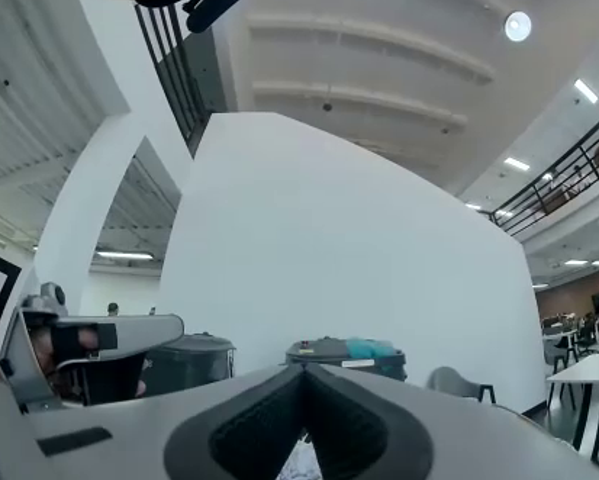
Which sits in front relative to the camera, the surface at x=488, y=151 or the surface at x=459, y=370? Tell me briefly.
The surface at x=459, y=370 is closest.
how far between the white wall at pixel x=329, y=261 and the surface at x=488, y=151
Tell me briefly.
Just about 5.60 meters.
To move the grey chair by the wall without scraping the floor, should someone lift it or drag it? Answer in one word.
Lift
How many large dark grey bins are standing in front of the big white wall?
Two bins
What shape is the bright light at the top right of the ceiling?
The bright light is round.
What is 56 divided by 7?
It is 8
